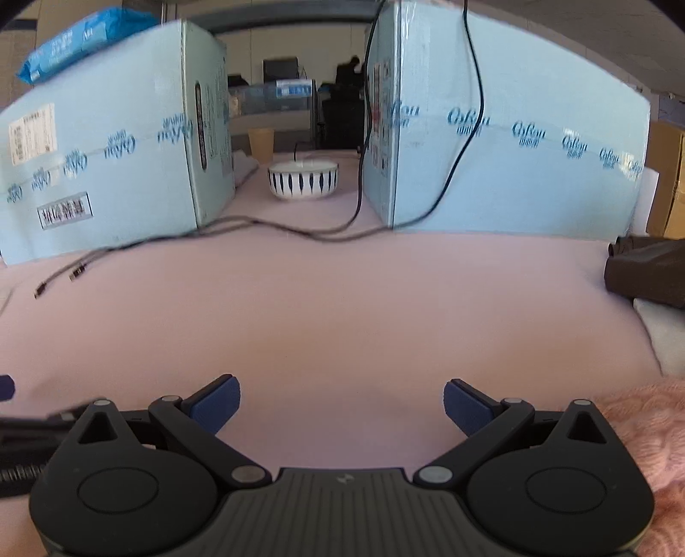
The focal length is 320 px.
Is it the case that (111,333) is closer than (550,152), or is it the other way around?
(111,333)

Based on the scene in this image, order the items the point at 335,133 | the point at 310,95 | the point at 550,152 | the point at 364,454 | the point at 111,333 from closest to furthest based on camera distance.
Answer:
the point at 364,454 → the point at 111,333 → the point at 550,152 → the point at 310,95 → the point at 335,133

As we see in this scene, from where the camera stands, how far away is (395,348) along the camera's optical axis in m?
0.205

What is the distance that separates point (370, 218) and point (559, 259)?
0.807ft

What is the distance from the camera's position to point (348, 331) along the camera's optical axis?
22.0cm

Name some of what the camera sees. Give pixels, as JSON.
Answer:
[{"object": "pink sweater", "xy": [642, 428]}, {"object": "cables", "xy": [278, 227]}]

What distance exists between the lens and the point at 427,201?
0.344 metres

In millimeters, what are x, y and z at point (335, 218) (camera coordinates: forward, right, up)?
(398, -11, 111)

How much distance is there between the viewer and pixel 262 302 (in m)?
0.247

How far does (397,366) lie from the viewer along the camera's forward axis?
0.193 m

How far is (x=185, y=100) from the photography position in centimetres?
26.6

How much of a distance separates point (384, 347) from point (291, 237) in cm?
19.7

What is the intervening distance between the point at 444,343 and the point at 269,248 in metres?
0.204

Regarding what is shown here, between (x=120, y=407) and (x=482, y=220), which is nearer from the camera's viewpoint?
(x=120, y=407)

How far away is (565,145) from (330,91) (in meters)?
3.008

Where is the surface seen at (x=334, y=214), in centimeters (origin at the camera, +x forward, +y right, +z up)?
(41.0, -1.3, 12.0)

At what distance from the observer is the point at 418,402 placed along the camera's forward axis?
16.9 centimetres

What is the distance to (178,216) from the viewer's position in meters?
0.344
